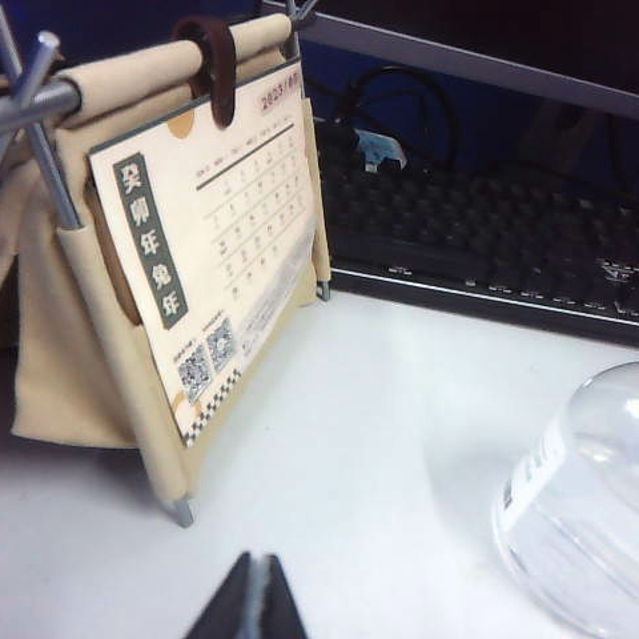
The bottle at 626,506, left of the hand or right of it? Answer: Right
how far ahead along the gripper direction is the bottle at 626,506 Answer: 0.094 m
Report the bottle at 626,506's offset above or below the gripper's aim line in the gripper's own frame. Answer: 0.083 m down
